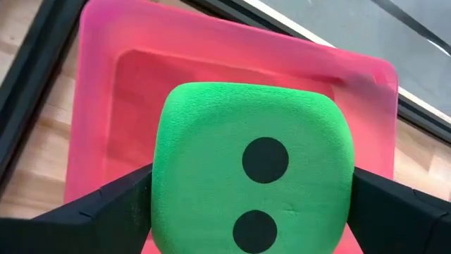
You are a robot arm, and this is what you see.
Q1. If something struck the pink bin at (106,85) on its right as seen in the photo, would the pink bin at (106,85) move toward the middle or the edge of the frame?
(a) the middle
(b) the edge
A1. (b)

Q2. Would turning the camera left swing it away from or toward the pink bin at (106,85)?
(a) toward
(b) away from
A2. (a)

